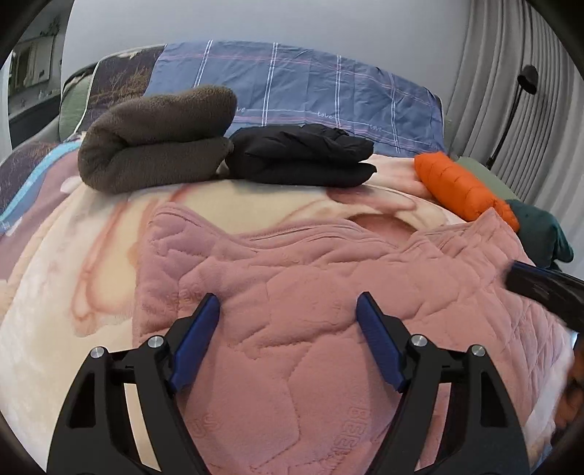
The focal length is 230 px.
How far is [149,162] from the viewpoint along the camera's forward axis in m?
0.259

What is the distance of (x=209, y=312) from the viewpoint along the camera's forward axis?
0.338ft

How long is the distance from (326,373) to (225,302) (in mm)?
67

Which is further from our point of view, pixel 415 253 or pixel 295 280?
pixel 415 253

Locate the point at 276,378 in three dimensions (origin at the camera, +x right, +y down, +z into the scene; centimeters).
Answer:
(-0.5, 6.7, 9.0)

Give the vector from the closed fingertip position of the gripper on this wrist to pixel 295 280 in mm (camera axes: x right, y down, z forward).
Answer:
(5, -7, 8)

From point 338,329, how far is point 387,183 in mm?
497

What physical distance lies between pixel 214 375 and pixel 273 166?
271 millimetres

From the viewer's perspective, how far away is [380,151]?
0.866 meters

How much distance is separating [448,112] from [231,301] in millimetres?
1801

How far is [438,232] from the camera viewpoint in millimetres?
255

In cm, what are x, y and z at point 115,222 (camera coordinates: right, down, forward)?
(-20.8, -1.6, 21.1)

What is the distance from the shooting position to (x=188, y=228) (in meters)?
0.151

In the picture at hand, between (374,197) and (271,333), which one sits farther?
(374,197)

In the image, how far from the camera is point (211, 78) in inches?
28.68

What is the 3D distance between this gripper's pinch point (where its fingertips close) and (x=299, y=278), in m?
0.015

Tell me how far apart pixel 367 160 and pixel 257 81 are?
58.5 cm

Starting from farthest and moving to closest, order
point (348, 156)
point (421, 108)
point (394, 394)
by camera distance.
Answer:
point (421, 108) > point (348, 156) > point (394, 394)

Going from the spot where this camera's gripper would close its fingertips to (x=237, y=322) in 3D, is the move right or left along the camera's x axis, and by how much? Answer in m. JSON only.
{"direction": "left", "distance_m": 0.027}

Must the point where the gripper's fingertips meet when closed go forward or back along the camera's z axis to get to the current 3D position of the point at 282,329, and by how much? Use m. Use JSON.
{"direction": "back", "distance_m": 0.021}

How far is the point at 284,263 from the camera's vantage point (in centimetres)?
15.4

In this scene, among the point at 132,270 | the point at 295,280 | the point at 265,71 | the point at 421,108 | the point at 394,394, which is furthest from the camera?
the point at 421,108

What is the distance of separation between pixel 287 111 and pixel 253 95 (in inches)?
6.36

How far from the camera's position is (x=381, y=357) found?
82 millimetres

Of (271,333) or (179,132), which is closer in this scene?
(271,333)

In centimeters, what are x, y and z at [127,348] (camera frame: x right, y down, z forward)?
(-11.3, 7.8, 11.3)

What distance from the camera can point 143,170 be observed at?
258 mm
